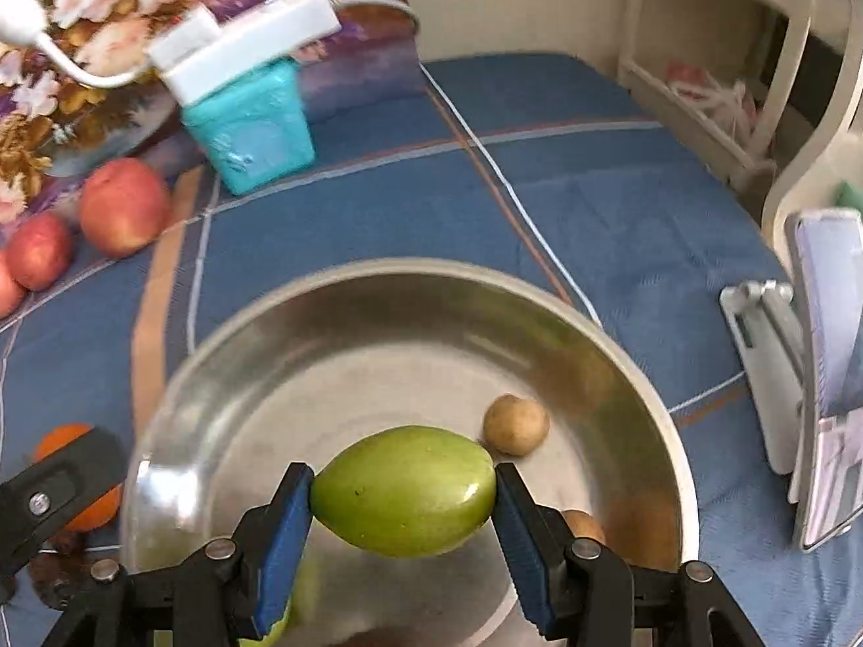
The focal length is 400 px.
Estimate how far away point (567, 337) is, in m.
0.151
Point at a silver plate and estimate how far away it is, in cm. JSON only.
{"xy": [354, 351], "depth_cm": 18.5}
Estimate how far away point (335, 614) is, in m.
0.143
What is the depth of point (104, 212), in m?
0.212
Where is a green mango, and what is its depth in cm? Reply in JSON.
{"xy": [412, 490], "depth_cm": 9.7}
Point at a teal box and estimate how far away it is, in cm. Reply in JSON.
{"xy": [252, 129], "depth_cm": 21.7}
